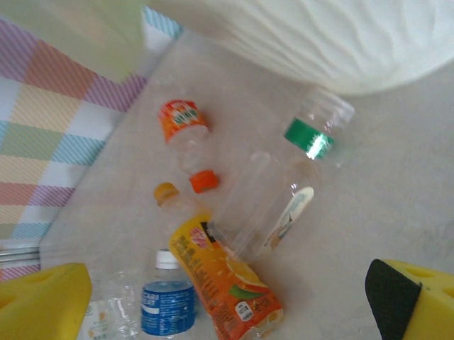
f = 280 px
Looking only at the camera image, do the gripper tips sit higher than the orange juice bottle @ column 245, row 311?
Yes
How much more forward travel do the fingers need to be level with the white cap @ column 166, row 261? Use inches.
7.1 in
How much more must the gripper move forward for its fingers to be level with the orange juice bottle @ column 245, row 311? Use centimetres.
8.8 cm
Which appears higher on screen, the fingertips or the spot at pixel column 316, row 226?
The spot at pixel column 316, row 226
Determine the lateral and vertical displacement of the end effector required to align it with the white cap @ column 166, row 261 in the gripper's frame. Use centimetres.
Left: 7.0 cm and down: 16.9 cm
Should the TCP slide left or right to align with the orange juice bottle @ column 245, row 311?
Right
